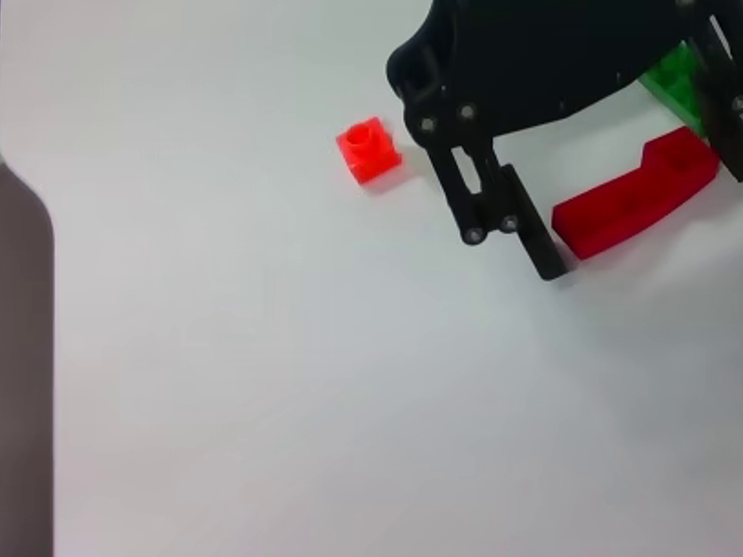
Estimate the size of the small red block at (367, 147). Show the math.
Physical size: about 1.9 cm
Endpoints: (354, 125), (382, 174)
Size in the image = sqrt((382 - 354)^2 + (174 - 125)^2) = 56 px
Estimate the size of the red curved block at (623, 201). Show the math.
Physical size: about 4.8 cm
Endpoints: (565, 242), (705, 145)
Size in the image = sqrt((705 - 565)^2 + (242 - 145)^2) = 170 px
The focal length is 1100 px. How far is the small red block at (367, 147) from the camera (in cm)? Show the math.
Distance from the camera = focal length * physical size / size in the image = 1100 * 1.9 / 56 = 37.3 cm
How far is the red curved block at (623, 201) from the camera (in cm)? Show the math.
Distance from the camera = focal length * physical size / size in the image = 1100 * 4.8 / 170 = 31.1 cm
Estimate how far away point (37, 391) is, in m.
0.856
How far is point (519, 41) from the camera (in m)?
0.244
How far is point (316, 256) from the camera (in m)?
0.340
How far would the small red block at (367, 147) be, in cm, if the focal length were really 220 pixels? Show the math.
Distance from the camera = focal length * physical size / size in the image = 220 * 1.9 / 56 = 7.5 cm
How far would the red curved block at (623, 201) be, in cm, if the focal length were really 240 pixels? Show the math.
Distance from the camera = focal length * physical size / size in the image = 240 * 4.8 / 170 = 6.8 cm
